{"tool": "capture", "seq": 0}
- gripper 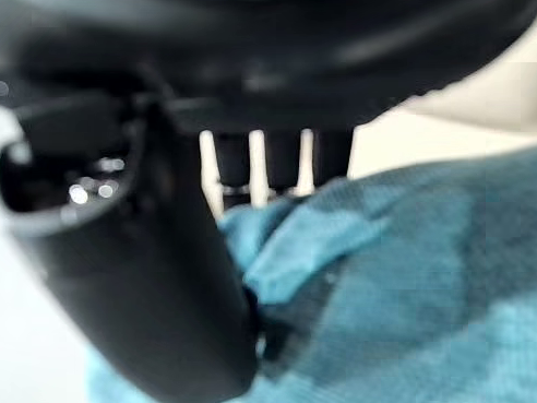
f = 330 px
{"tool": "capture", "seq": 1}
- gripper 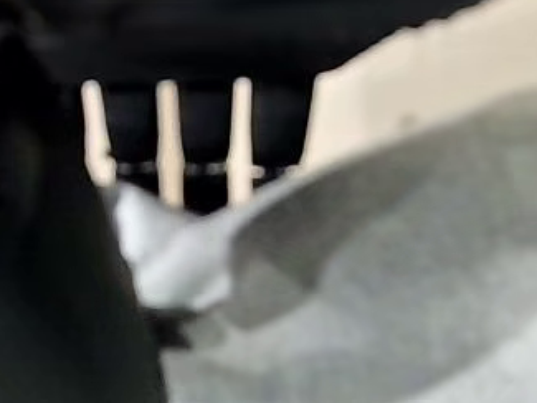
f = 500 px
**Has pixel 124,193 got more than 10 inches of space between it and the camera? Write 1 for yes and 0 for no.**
0

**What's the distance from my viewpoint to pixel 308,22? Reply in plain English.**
The photo places pixel 308,22 at a depth of 2.4 inches.

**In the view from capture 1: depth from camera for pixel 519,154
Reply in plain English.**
The estimated depth of pixel 519,154 from the camera is 5.0 inches.

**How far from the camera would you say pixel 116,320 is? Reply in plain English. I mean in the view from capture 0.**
Pixel 116,320 lies at roughly 2.5 inches from the camera.

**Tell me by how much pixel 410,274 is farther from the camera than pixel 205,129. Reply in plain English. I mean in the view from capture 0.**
Measured from the camera, pixel 410,274 sits behind pixel 205,129 by 0.9 inches.

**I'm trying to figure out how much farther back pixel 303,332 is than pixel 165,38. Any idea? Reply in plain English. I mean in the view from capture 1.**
Relative to the camera, pixel 303,332 is deeper than pixel 165,38 by 1.9 inches.

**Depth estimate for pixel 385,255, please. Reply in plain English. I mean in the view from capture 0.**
Measured from the camera, pixel 385,255 is 3.5 inches away.

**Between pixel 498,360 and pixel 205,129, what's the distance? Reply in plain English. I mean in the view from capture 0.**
Straight-line distance, pixel 498,360 to pixel 205,129: 3.1 inches.

